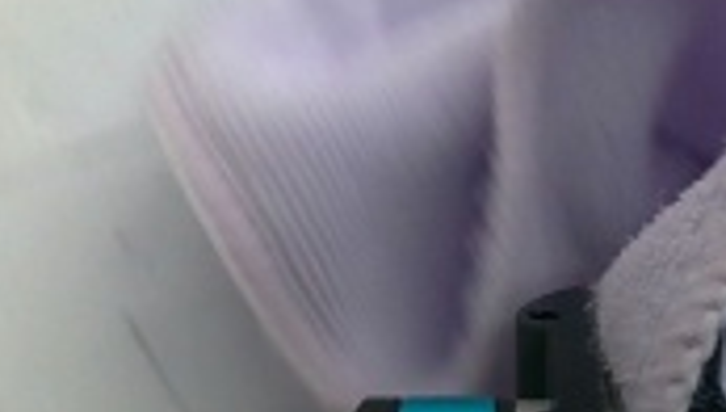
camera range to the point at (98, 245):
14 centimetres
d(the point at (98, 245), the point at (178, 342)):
2 centimetres
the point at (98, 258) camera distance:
14 centimetres
